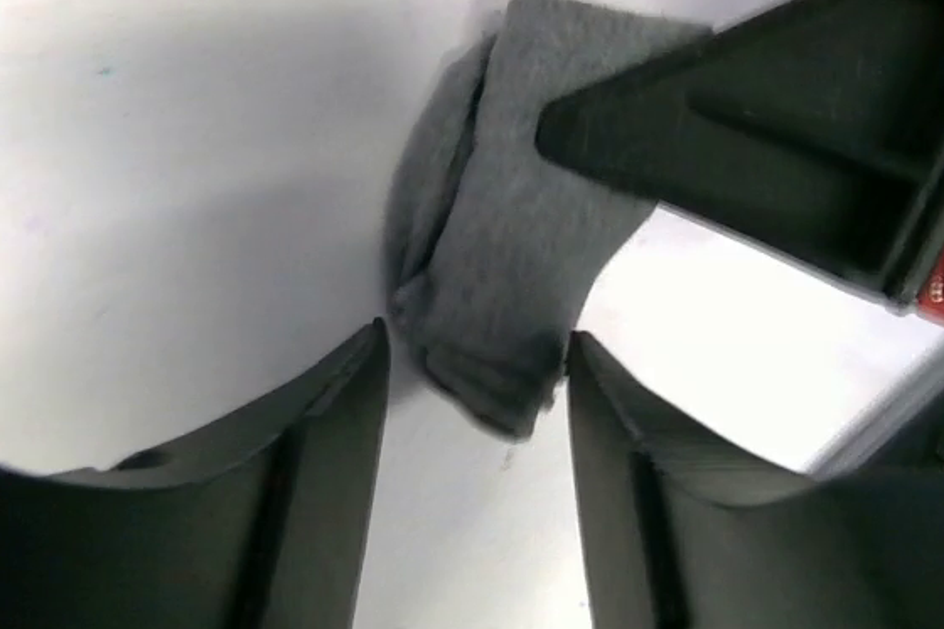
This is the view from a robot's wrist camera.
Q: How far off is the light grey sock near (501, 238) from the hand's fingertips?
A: 2.6 cm in a straight line.
